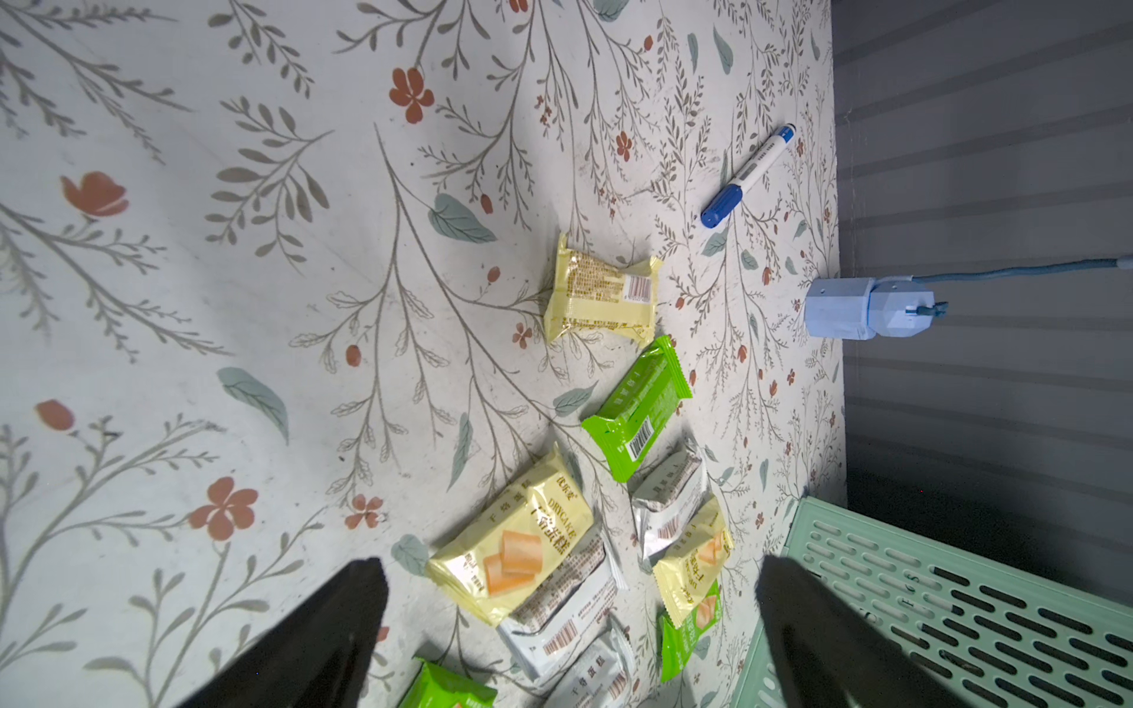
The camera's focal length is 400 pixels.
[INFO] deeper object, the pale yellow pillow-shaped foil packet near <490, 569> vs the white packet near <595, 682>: The white packet
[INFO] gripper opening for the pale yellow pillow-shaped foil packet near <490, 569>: 0.047 m
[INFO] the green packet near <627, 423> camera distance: 0.242 m
